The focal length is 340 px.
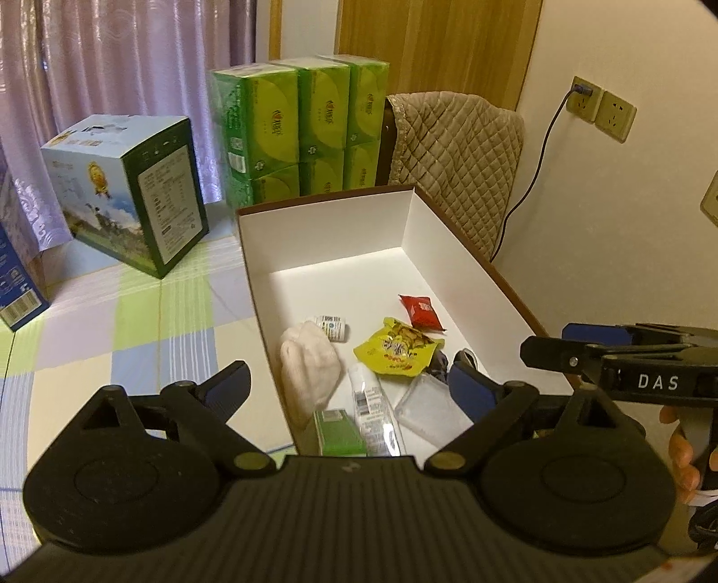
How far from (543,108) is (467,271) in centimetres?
58.9

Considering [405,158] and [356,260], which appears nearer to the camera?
[356,260]

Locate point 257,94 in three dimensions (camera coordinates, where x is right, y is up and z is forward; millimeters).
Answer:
(-107, 216, 325)

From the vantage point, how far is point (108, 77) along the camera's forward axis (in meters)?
0.817

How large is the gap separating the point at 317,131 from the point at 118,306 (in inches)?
14.59

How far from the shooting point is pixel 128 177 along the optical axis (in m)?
0.313

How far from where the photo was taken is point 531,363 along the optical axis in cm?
17.5

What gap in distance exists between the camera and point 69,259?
0.439 metres

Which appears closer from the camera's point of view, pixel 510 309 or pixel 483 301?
pixel 510 309

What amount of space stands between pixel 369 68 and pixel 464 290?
0.334 m

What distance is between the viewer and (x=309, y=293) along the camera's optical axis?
0.446 meters

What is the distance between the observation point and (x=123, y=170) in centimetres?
30.4

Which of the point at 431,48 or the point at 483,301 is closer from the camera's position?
the point at 483,301

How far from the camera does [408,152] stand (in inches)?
23.81

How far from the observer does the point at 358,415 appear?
0.323 m

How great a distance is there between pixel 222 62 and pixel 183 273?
3.237 ft

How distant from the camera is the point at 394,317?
42.1cm

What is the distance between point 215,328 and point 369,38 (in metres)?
0.527

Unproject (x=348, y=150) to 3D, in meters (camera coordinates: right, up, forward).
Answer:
(-0.004, 0.205, 0.482)

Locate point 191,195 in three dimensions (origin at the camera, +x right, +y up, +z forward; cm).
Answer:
(-23.5, 13.3, 44.0)

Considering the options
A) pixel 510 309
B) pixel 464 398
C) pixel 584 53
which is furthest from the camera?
pixel 584 53

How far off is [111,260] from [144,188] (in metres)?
0.193

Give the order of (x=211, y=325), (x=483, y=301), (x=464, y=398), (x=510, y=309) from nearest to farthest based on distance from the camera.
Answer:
(x=464, y=398) < (x=510, y=309) < (x=483, y=301) < (x=211, y=325)
